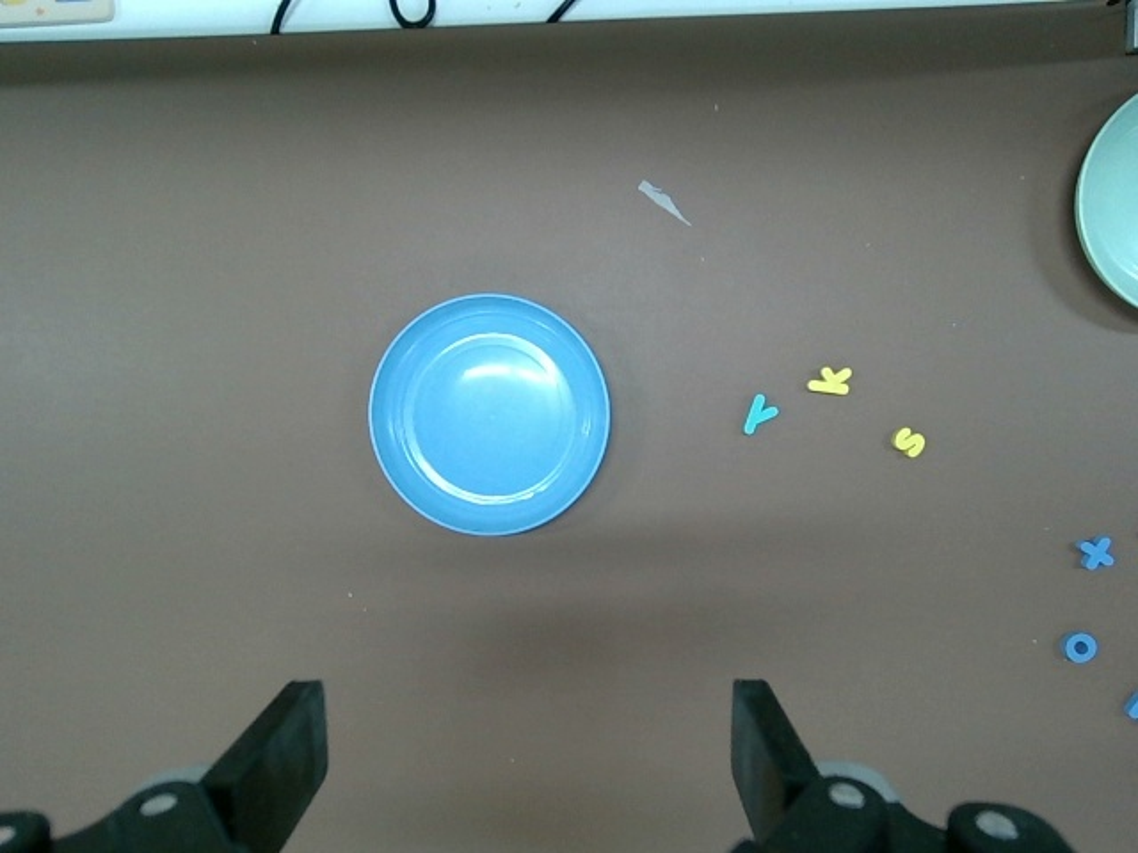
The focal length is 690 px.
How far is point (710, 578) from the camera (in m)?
0.587
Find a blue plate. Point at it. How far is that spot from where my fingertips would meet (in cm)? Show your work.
Where the fingertips would meet: at (531, 694), depth ≈ 16.4 cm
Blue plate: at (489, 413), depth ≈ 58.1 cm
Forward = object depth − fingertip depth = 58.1 − 16.4 = 41.7 cm
Right of the fingertips ≈ -6.1 cm
Down from the fingertips ≈ -8.0 cm
Distance = √(forward² + right² + down²) = √(41.7² + (-6.1)² + (-8.0)²) = 42.9 cm
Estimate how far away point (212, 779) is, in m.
0.115
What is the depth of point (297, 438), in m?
0.596
